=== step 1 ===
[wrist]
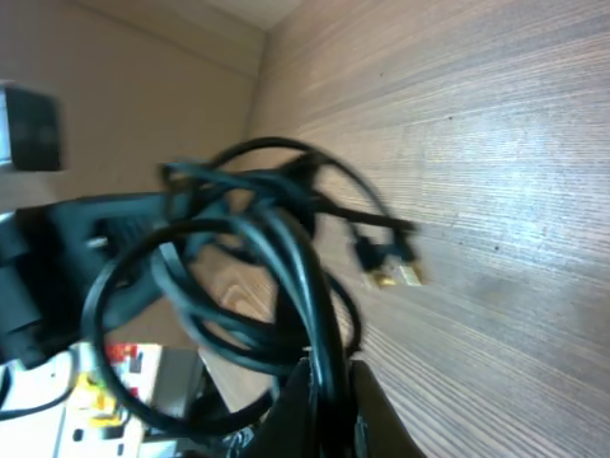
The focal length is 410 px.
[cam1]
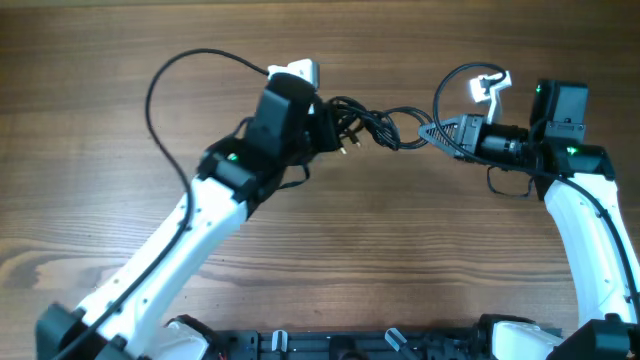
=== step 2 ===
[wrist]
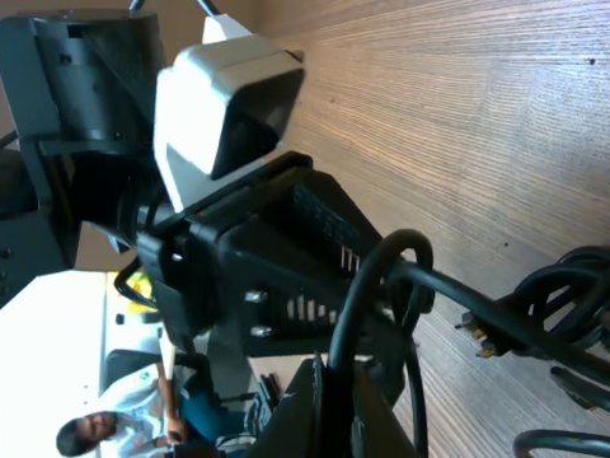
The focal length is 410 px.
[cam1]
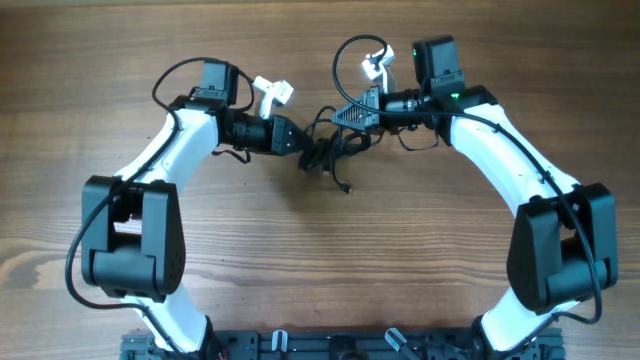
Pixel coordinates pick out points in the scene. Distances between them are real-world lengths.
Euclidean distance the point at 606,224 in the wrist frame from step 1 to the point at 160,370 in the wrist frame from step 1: 2400 mm.
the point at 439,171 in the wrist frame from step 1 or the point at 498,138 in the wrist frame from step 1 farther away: The point at 439,171 in the wrist frame from step 1.
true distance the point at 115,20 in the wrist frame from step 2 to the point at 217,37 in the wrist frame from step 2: 61 mm.
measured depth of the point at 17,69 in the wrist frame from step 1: 832 mm.
